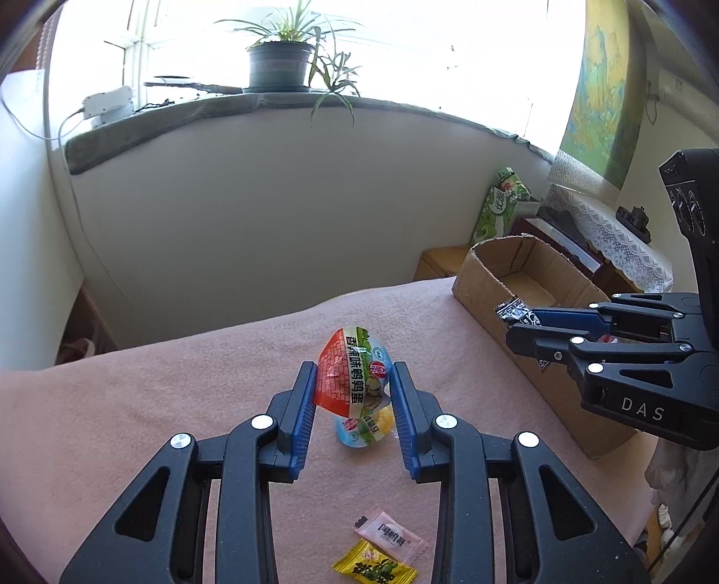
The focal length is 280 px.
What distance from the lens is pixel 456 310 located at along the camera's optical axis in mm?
284

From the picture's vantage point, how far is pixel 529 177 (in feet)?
2.729

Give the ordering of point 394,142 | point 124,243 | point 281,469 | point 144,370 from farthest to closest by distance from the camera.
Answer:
1. point 394,142
2. point 124,243
3. point 144,370
4. point 281,469

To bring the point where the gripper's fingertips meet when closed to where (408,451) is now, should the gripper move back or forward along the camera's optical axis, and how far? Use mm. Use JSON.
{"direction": "back", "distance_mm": 57}

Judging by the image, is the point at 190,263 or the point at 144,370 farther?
the point at 190,263

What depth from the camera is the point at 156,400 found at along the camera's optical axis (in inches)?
6.51

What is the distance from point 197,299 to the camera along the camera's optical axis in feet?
1.992

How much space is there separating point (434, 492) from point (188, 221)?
591mm

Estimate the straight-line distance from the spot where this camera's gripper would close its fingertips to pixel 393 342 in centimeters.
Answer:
11.9

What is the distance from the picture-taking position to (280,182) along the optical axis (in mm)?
522

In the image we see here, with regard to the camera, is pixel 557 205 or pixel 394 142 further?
pixel 557 205

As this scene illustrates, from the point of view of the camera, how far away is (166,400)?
0.168m

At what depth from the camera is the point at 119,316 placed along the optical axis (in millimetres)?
517

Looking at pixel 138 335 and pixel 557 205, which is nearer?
pixel 138 335

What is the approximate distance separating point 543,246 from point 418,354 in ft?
0.843

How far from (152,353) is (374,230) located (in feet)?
2.024

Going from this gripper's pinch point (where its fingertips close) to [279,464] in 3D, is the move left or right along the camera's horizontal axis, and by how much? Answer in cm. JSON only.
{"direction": "left", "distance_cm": 2.0}

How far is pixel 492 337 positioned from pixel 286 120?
1.653 ft

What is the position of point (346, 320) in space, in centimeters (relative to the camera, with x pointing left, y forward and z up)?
(0.7, 25.8, -2.0)

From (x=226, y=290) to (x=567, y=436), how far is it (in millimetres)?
705

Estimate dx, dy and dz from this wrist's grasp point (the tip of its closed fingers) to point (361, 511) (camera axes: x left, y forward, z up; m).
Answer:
(-0.004, 0.006, -0.100)

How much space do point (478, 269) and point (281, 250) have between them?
49.1cm

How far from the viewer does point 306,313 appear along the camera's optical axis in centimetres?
26.3

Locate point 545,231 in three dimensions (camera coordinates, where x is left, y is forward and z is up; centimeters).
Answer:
(-65.8, 76.6, 23.0)

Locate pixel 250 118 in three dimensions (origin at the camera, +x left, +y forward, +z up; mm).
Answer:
(194, 408, 333)

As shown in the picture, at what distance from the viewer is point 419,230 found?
0.793 metres

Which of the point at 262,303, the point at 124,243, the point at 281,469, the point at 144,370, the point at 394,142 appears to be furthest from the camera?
the point at 262,303
